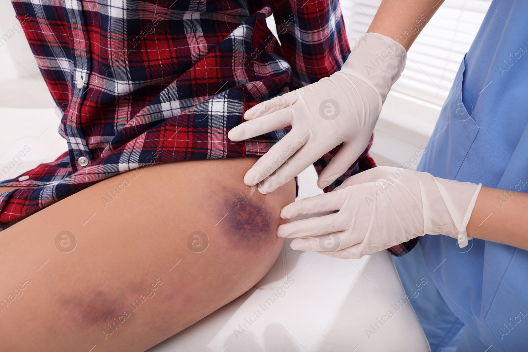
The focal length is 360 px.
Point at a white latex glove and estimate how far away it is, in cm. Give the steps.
Location: (381, 212)
Edge pixels: (277, 229), (478, 195)
Apparent span = sqrt((478 - 277)^2 + (229 - 195)^2) = 204 px
Physical span: about 20.7 cm
Distance = focal length * physical span / apparent span = 360 * 20.7 / 204 = 36.5 cm
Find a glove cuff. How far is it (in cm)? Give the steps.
Location: (376, 61)
Edge pixels: (354, 45), (397, 78)
Apparent span = sqrt((397 - 354)^2 + (78 - 45)^2) = 54 px
Physical span: about 6.1 cm
Distance = focal length * physical span / apparent span = 360 * 6.1 / 54 = 40.7 cm
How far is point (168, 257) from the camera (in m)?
0.307
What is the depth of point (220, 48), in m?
0.355
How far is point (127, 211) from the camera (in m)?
0.307
